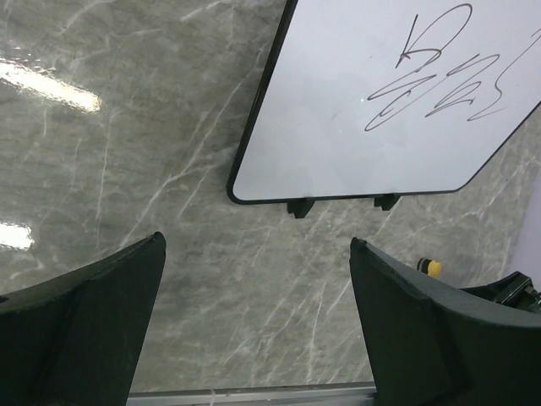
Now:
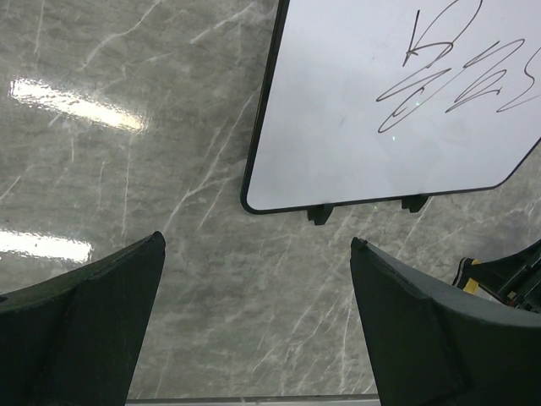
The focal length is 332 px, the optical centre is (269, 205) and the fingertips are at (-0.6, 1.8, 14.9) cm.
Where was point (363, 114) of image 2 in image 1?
[352, 111]
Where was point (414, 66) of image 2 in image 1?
[405, 69]
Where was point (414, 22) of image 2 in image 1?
[411, 26]
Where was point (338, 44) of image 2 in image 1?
[341, 39]
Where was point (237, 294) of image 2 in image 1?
[213, 285]
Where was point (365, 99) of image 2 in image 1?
[357, 97]
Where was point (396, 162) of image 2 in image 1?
[377, 161]
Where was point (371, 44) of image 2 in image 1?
[370, 43]
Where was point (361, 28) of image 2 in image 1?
[364, 26]
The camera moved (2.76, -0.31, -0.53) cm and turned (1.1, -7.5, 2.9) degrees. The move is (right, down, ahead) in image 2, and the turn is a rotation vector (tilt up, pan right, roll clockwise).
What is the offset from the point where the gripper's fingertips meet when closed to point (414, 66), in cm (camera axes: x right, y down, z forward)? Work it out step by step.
In image 1: (405, 69)
Lens distortion: small
Without the rotation = (405, 69) rotated by (-1.1, 7.5, -2.9) degrees = (450, 60)
Disparity in x = 450 - 414 = 36 px
Pixels from centre = 450 - 269 = 181 px
Depth = (focal length * move right - pixels from centre * move ahead) / disparity = (332 * 2.76 - 181 * (-0.53)) / 36 = (916.32 - (-95.93)) / 36 = 1012.25 / 36 = 28.1 cm
Right of the camera ≈ 12.4 cm
Down from the camera ≈ -11.9 cm
Offset = (right, down, depth) - fingertips = (12.4, -11.9, 28.1) - (-0.6, 1.8, 14.9) = (13.0, -13.7, 13.2) cm
Would closing now pinch that exact spot? no
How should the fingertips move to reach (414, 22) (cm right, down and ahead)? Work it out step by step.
In image 1: (411, 26)
Lens distortion: small
Without the rotation = (411, 26) rotated by (-1.1, 7.5, -2.9) degrees = (454, 14)
Disparity in x = 454 - 414 = 40 px
Pixels from centre = 454 - 269 = 185 px
Depth = (focal length * move right - pixels from centre * move ahead) / disparity = (332 * 2.76 - 185 * (-0.53)) / 40 = (916.32 - (-98.05)) / 40 = 1014.37 / 40 = 25.4 cm
Right of the camera ≈ 11.3 cm
Down from the camera ≈ -14.2 cm
Offset = (right, down, depth) - fingertips = (11.3, -14.2, 25.4) - (-0.6, 1.8, 14.9) = (11.9, -16.0, 10.5) cm
Would closing now pinch that exact spot? no
